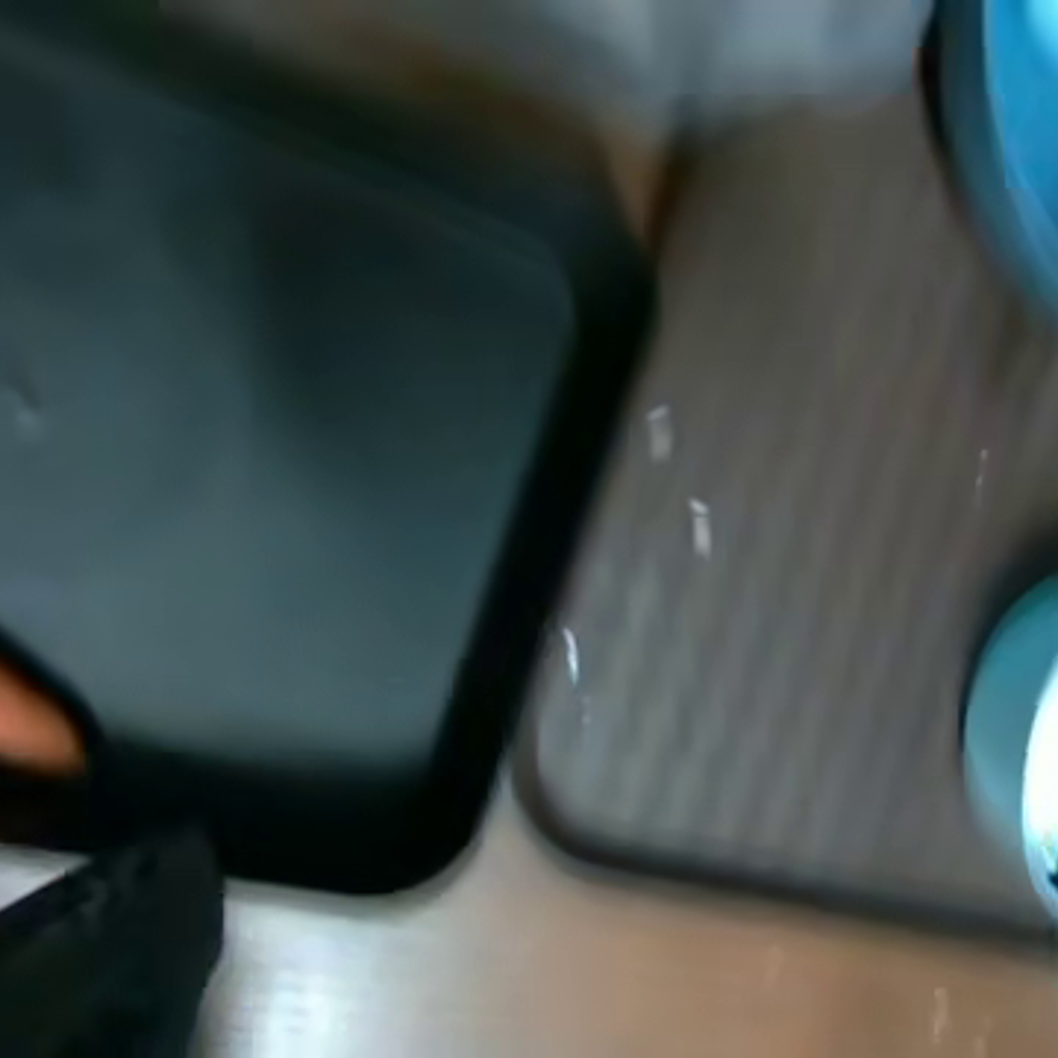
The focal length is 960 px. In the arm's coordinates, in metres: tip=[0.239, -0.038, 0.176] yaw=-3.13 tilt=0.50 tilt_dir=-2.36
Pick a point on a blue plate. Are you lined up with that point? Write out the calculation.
Blue plate: at (1050, 127)
Where the gripper would land: (391, 579)
Offset right in the picture ≈ 0.219 m
Offset up in the picture ≈ 0.143 m
Picture right, in the arm's axes = (cos(yaw), sin(yaw)) = (cos(-3.13), sin(-3.13)) = (-1.000, -0.012)
Picture up, in the arm's axes = (-sin(yaw), cos(yaw)) = (0.012, -1.000)
Move = offset right × picture right + offset up × picture up = 0.219 × (-1.000, -0.012) + 0.143 × (0.012, -1.000) = (-0.217, -0.146) m
Target = tip + move = (0.239, -0.038) + (-0.217, -0.146) = (0.022, -0.184) m
Distance to move = √((-0.217)² + (-0.146)²) = 0.262 m
Lined up (within 0.02 m)? 0.262 ≥ 0.02, so no
